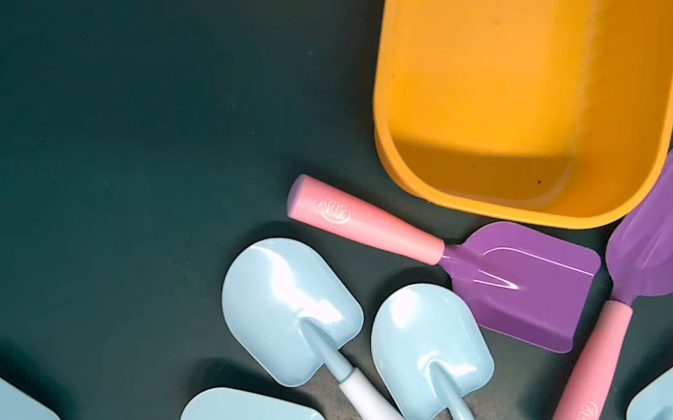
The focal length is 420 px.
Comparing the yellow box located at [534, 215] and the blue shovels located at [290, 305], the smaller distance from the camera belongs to the yellow box.
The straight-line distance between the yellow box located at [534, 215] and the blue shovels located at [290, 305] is 6.0 inches.
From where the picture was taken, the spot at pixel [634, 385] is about 11.5 inches away.
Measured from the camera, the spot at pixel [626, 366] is 11.5 inches away.
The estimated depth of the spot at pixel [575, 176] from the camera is 10.9 inches.
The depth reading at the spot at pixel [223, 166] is 10.8 inches.
